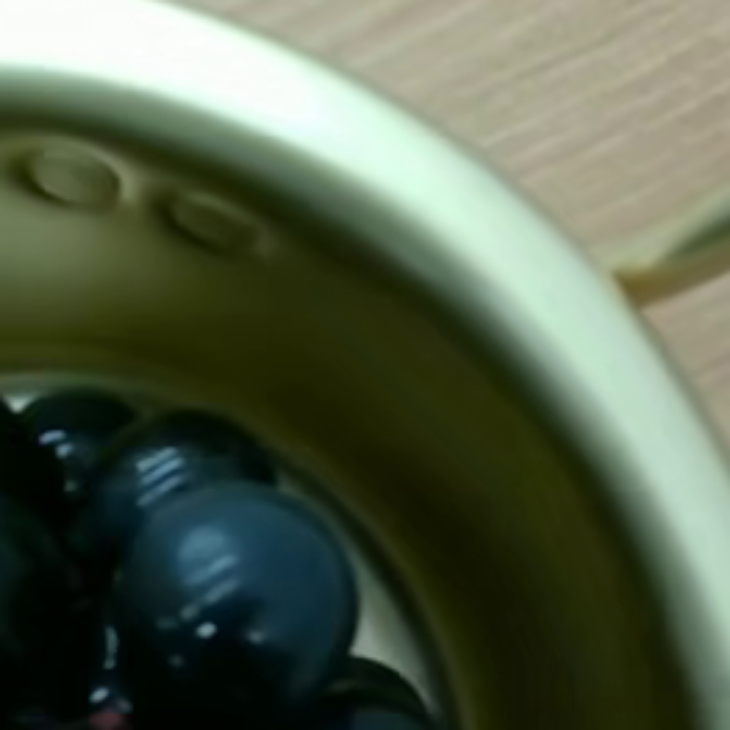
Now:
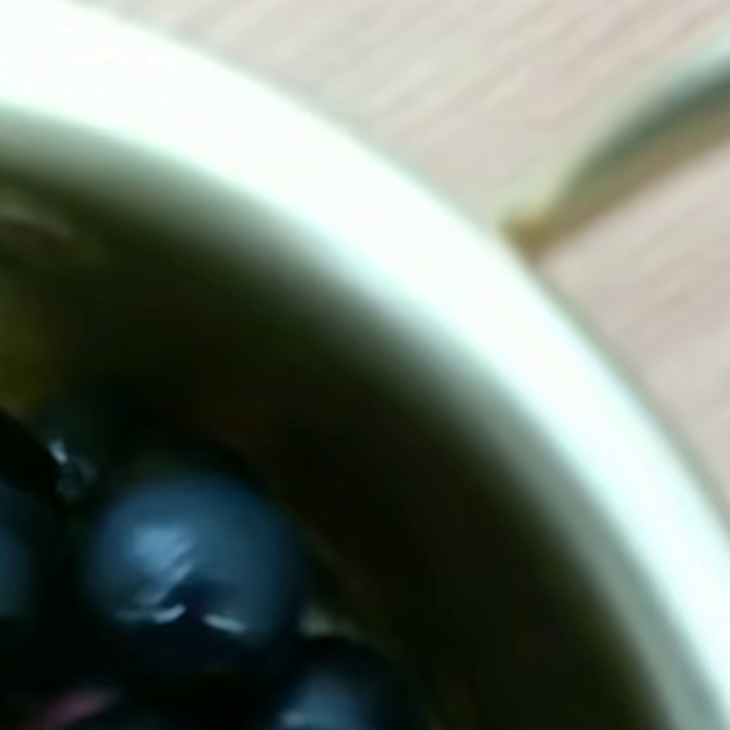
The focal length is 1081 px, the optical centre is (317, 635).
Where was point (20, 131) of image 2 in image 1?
[241, 139]
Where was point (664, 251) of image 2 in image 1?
[724, 311]
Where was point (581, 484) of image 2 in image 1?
[656, 489]
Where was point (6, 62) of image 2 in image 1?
[241, 82]
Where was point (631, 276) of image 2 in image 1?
[692, 329]
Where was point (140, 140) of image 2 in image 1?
[338, 160]
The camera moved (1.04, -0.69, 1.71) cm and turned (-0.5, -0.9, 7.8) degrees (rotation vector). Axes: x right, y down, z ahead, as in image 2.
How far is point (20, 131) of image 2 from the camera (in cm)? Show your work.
Match in image 1: (241, 139)
Lens distortion: small
With the camera's turn undone = (241, 139) rotated by (0.5, 0.9, -7.8) degrees = (190, 142)
Disparity in x = 190 − 20 = 170 px
Pixels from centre = 190 − 317 = -127 px
Depth = (focal length × move right − pixels from centre × move ahead) / disparity = (1081 × 1.04 − (-127) × 1.71) / 170 = (1124.24 − (-217.17)) / 170 = 1341.41 / 170 = 7.9 cm
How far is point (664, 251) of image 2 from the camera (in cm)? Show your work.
Match in image 1: (724, 311)
Lens distortion: small
With the camera's turn undone = (724, 311) rotated by (0.5, 0.9, -7.8) degrees = (696, 245)
Disparity in x = 696 − 664 = 32 px
Pixels from centre = 696 − 317 = 379 px
Depth = (focal length × move right − pixels from centre × move ahead) / disparity = (1081 × 1.04 − 379 × 1.71) / 32 = (1124.24 − 648.09) / 32 = 476.15 / 32 = 14.9 cm
